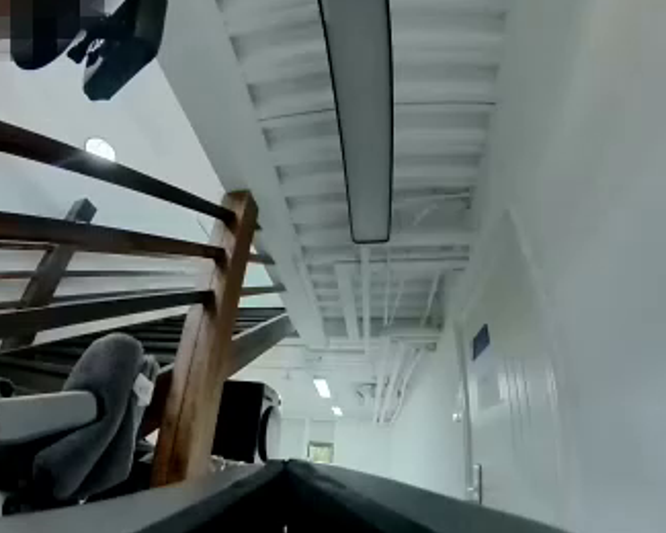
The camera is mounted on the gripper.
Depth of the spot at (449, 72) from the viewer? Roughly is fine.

135cm.

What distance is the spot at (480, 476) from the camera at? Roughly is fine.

146cm.

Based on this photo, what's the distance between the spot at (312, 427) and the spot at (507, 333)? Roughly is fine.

406cm.

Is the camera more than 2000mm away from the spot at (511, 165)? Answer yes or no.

No.

